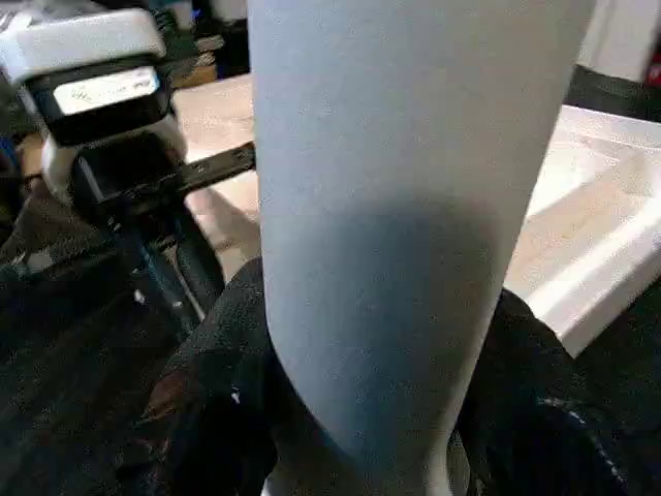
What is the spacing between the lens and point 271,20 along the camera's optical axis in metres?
0.045

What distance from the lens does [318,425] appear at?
2.68 inches

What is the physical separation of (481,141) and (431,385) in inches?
1.45

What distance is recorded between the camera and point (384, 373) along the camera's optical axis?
60 mm

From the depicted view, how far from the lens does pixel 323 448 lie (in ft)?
0.230

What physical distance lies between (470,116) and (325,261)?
0.025 metres

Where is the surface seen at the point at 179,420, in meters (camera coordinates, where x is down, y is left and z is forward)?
(0.023, 0.020, 0.055)

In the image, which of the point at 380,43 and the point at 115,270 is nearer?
the point at 380,43

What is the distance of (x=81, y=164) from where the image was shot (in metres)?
0.187

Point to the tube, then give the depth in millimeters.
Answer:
[412,208], 50 millimeters

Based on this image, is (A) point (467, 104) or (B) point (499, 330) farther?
(B) point (499, 330)

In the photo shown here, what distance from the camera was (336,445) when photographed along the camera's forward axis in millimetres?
69

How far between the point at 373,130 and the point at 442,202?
12 millimetres

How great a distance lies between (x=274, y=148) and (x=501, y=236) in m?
0.032

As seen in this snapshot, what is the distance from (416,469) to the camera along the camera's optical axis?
7.2 centimetres

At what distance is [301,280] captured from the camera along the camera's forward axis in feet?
0.191

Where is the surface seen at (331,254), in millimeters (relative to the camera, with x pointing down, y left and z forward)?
(0, 0, 54)

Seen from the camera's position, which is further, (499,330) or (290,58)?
(499,330)
